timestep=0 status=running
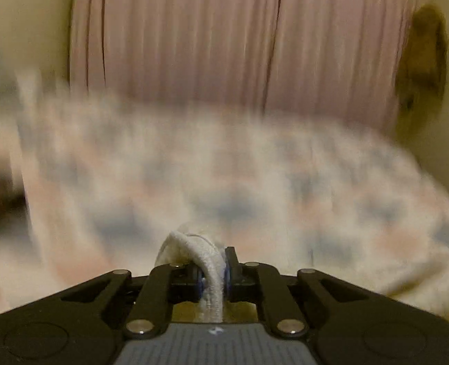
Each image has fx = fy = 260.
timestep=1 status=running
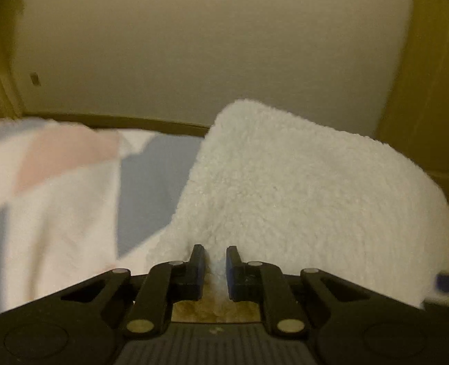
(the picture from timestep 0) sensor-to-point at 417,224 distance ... 61.5 cm
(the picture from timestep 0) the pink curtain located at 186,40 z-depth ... 154.7 cm
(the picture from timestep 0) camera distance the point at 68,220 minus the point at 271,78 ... -123.0 cm
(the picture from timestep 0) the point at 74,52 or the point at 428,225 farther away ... The point at 74,52
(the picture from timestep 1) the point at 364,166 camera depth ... 19.2 cm
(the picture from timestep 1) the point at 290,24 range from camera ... 83.9 cm
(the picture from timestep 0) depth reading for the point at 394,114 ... 177.5 cm
